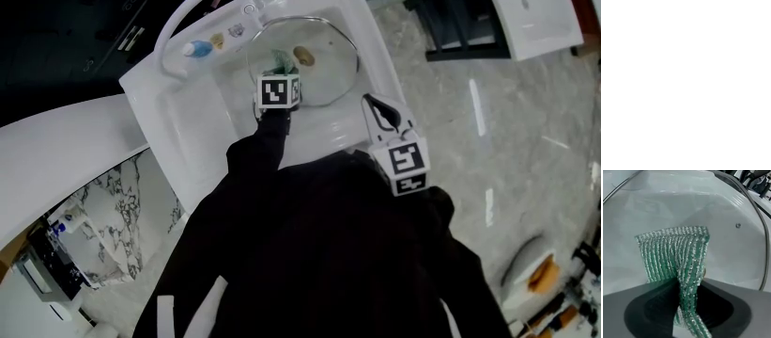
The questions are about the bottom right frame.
**Question:** The surface at (605, 230) — depth? A rough figure will do.
**Answer:** 101 millimetres

**Question:** distance the surface at (698, 313) and the lid seen at (734, 242)
A rough figure will do.
**Answer:** 182 millimetres

**Question:** Depth to the lid seen at (734, 242), please. A rough figure will do.
**Answer:** 218 millimetres

